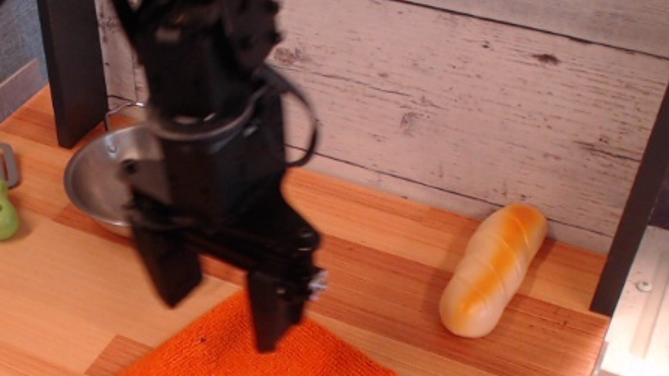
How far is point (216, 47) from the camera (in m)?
0.31
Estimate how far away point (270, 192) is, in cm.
36.8
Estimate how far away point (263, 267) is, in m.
0.36
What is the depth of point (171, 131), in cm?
32.6
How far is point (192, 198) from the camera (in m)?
0.36
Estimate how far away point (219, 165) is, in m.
0.34
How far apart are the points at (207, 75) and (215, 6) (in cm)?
2.5
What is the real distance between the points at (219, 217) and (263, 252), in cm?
2.5
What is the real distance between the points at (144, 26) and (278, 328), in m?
0.13
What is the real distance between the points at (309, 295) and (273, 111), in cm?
7.4
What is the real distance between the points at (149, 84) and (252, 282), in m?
0.09
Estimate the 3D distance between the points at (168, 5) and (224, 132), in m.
0.05
